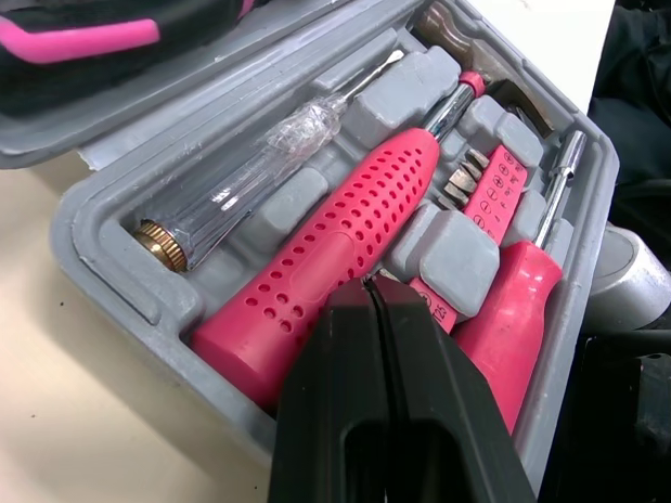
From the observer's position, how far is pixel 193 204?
107mm

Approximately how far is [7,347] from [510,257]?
0.448 feet

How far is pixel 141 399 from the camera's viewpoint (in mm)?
93

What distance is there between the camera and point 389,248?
12.7 centimetres

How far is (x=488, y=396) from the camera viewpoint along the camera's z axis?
0.063 meters

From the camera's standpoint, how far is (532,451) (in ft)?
0.329

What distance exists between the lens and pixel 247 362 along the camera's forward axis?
85 mm

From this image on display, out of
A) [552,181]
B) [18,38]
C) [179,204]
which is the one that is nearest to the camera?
[18,38]

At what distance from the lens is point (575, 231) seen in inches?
6.26

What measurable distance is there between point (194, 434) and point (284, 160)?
0.075 m

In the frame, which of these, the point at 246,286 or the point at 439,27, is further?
the point at 439,27

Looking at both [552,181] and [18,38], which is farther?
[552,181]

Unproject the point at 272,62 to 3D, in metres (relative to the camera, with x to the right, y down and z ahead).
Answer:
(-0.020, -0.059, 0.132)

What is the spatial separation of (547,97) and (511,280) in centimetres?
10.9

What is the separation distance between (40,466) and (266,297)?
0.187ft

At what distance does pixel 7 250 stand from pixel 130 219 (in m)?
0.027

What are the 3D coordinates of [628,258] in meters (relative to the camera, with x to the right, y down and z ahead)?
(0.177, 0.004, 0.256)

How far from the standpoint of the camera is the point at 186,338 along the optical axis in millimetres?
91

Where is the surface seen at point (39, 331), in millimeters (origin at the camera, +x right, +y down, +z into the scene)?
(-64, 17, 91)

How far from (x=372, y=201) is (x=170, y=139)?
0.055 metres

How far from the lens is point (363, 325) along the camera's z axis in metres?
0.073

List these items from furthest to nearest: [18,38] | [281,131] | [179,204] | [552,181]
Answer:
1. [552,181]
2. [281,131]
3. [179,204]
4. [18,38]

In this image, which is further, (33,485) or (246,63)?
(246,63)
